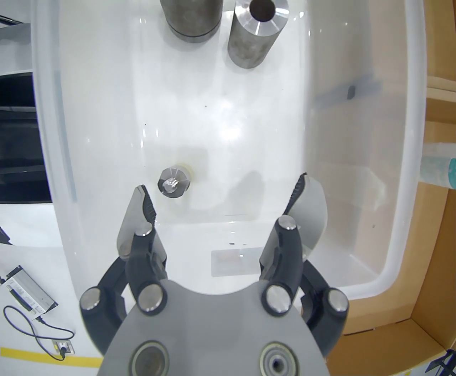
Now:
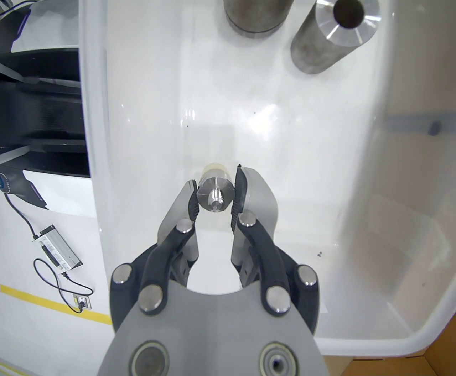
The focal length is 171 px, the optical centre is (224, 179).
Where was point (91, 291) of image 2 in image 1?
[71, 334]
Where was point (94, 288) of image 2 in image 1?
[75, 330]
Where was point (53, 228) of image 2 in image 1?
[20, 268]
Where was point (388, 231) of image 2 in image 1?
[335, 190]
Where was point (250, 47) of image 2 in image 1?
[193, 50]
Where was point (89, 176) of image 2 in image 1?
[53, 201]
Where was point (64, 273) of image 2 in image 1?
[38, 318]
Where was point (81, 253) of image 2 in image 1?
[54, 293]
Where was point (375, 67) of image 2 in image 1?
[301, 57]
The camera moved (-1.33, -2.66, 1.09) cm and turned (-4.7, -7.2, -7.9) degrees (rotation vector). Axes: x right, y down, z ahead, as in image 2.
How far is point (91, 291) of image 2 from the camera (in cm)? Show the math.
Same point in image 1: (71, 334)
Lens distortion: too large to triangulate
Depth by eye ≈ 100.9 cm
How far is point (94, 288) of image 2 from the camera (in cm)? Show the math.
Same point in image 1: (75, 330)
Lens distortion: too large to triangulate
Depth by eye ≈ 100.7 cm
